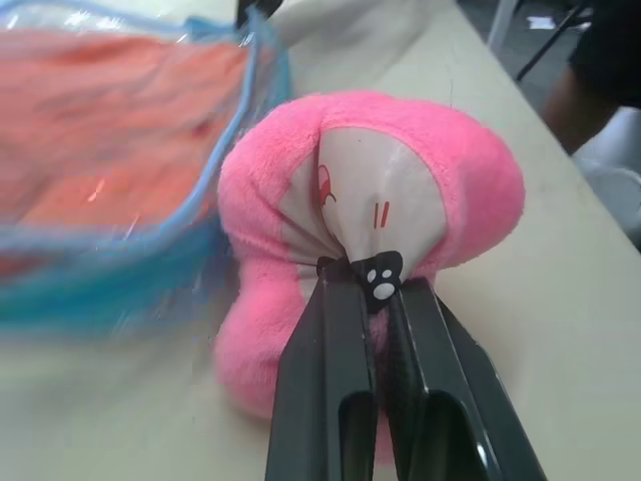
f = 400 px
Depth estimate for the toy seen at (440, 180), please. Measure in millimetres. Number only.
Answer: 75
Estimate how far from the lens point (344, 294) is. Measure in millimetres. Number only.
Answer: 70
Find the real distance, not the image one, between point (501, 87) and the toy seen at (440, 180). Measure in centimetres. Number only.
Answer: 21.1
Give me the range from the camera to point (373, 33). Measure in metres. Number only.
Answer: 0.299
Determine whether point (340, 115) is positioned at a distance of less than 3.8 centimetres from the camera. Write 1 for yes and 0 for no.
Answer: 0
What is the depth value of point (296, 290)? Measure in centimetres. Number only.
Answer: 9.6
